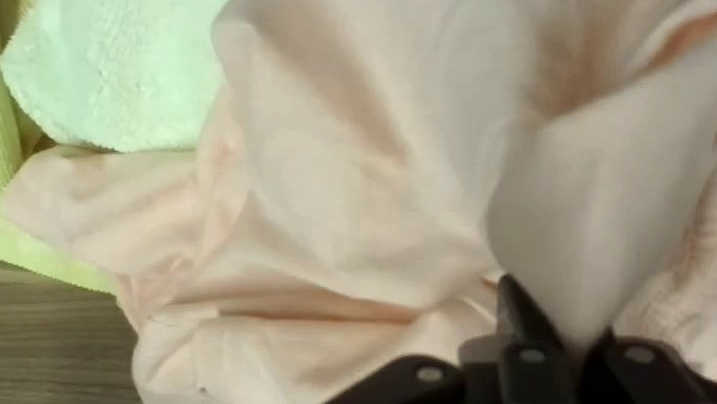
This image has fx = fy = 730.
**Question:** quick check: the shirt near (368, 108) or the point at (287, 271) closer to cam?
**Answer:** The shirt near (368, 108).

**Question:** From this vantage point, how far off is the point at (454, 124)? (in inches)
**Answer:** About 7.4 inches.

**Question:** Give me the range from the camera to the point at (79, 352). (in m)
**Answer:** About 0.410 metres.

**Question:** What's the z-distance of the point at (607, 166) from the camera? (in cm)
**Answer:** About 15.5 centimetres.

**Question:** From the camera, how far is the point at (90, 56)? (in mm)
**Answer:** About 286 millimetres.

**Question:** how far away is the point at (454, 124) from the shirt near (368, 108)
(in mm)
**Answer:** About 27 millimetres.

